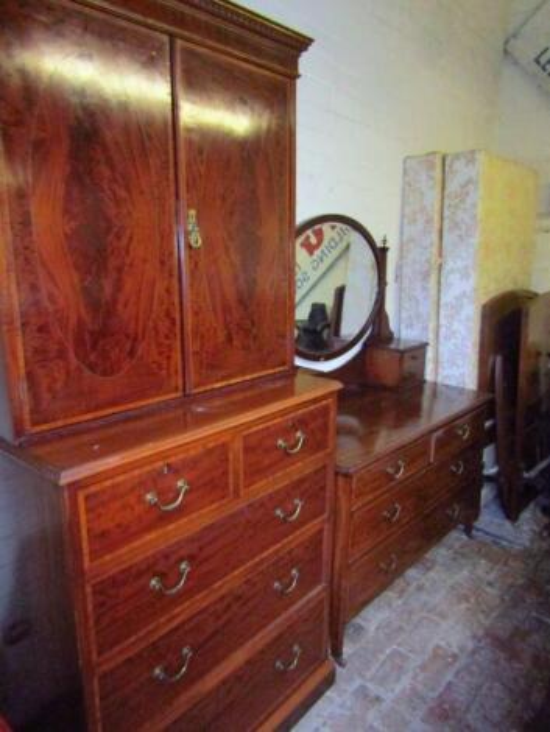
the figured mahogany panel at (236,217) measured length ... 2.9 ft
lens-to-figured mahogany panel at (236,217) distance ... 6.2 ft
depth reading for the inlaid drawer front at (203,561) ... 5.9 ft
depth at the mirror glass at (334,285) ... 9.3 ft
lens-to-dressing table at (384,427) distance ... 8.4 ft
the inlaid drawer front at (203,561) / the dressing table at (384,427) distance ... 3.4 ft
